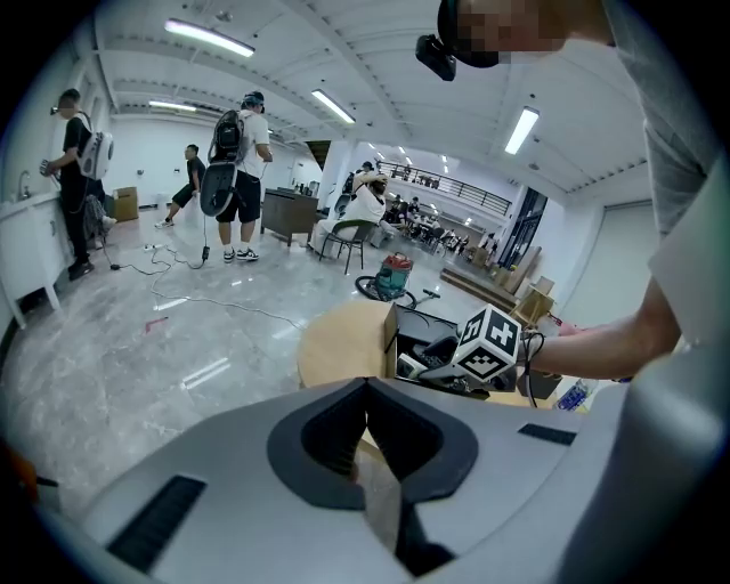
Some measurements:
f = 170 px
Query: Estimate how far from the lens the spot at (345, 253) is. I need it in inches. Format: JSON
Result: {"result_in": 109.2}
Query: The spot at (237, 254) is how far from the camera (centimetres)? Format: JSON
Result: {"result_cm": 158.0}
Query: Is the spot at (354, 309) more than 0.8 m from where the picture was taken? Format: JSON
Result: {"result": false}
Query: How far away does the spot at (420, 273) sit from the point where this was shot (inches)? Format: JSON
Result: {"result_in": 125.8}
